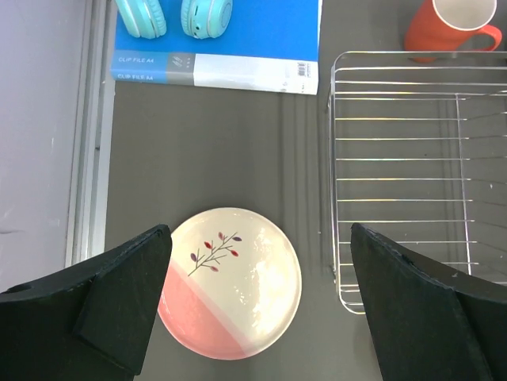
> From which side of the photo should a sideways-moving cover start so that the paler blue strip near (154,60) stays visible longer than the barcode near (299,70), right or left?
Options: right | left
right
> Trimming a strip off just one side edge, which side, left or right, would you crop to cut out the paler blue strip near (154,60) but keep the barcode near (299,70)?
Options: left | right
left
